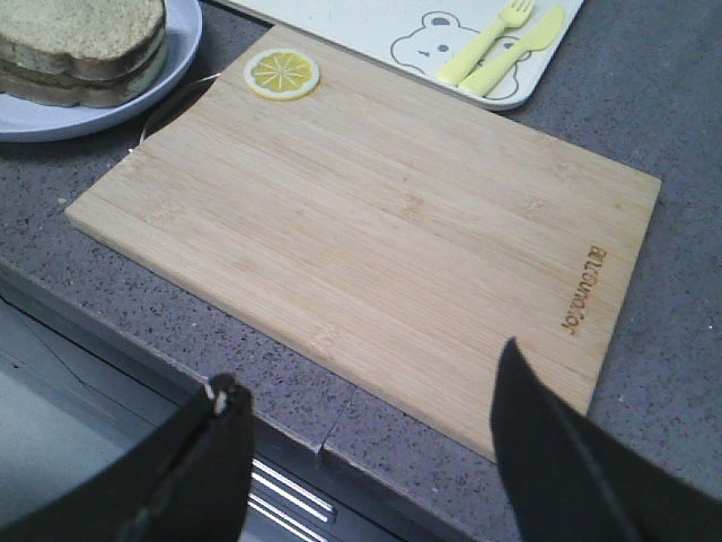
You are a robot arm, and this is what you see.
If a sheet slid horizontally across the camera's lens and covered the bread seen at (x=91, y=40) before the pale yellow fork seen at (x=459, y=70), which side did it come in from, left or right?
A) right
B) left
B)
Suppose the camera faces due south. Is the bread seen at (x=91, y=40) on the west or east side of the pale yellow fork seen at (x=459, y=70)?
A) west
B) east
B)
